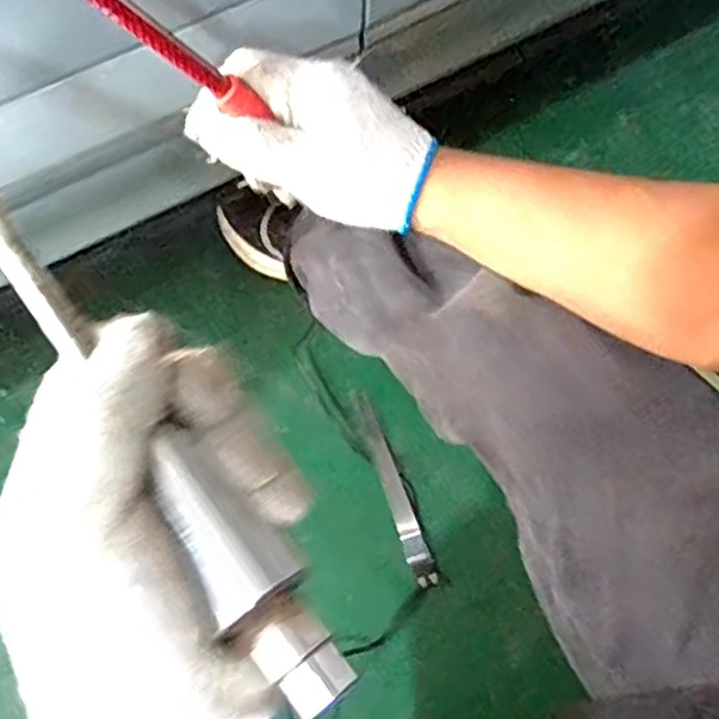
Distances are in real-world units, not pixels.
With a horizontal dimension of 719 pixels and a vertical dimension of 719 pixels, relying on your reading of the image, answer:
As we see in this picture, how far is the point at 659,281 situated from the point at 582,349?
0.069 meters

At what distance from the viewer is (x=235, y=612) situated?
0.232 m

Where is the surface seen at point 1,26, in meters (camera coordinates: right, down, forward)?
(-0.200, -0.186, 0.416)

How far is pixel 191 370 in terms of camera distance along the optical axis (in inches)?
9.93

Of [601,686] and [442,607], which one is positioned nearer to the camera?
[601,686]

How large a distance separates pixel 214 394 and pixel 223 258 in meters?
0.715

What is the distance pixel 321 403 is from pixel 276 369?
0.259ft

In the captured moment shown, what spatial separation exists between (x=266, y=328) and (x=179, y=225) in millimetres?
167

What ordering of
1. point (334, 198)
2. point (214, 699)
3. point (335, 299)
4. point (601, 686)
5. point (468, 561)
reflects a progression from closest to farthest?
point (214, 699) < point (334, 198) < point (601, 686) < point (335, 299) < point (468, 561)

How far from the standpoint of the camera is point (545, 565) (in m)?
0.515

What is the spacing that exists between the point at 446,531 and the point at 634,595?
1.185ft

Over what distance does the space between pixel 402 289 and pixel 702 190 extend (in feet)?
0.836

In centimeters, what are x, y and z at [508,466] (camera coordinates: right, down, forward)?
(10.3, 7.4, 51.5)

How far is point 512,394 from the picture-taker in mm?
496

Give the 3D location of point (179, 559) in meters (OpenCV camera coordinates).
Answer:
(-0.056, 0.062, 0.230)

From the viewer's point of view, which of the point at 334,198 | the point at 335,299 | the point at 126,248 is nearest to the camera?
the point at 334,198

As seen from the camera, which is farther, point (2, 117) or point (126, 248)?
point (126, 248)

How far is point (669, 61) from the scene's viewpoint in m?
1.111

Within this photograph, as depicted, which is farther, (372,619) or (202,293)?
(202,293)

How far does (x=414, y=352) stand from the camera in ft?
1.928

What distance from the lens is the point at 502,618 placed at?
772mm

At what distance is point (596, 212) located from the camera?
41.8cm

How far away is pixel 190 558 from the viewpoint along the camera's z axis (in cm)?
23.4
